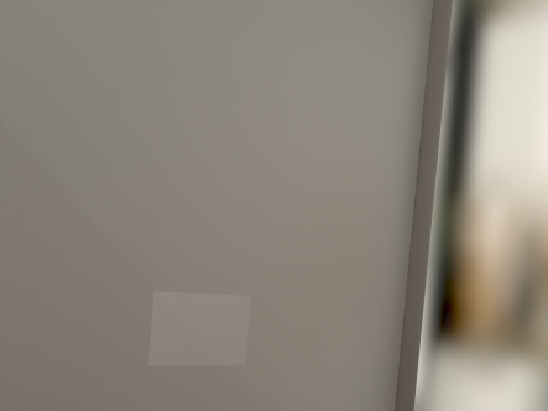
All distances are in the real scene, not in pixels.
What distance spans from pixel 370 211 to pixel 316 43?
801mm

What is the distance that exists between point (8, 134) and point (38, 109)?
15cm

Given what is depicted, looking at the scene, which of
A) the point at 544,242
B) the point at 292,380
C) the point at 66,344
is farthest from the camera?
the point at 292,380

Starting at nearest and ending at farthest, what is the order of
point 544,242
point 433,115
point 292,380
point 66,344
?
point 66,344 < point 544,242 < point 292,380 < point 433,115

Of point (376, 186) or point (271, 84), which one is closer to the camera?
point (271, 84)

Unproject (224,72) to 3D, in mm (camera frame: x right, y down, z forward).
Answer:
(-201, -548, 4600)

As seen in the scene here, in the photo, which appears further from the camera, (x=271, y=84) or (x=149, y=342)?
(x=271, y=84)

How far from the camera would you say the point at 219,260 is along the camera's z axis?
15.1 ft

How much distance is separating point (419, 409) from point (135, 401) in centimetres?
138

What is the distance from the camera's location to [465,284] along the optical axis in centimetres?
484

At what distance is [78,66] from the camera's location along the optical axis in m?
4.23

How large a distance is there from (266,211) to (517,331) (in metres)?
1.18

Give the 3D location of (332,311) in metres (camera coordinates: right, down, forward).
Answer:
(0.26, 0.48, 4.93)

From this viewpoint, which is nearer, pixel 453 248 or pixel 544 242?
pixel 544 242

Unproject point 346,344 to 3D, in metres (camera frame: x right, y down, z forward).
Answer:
(0.33, 0.64, 4.99)

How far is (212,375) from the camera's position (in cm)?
458

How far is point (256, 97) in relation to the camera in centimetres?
469

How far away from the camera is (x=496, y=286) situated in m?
4.68

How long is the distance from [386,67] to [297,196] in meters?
0.78

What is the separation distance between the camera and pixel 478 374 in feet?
15.5

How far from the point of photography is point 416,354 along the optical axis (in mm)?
5081

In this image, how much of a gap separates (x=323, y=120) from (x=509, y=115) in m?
0.82

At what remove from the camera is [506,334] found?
4.60 metres
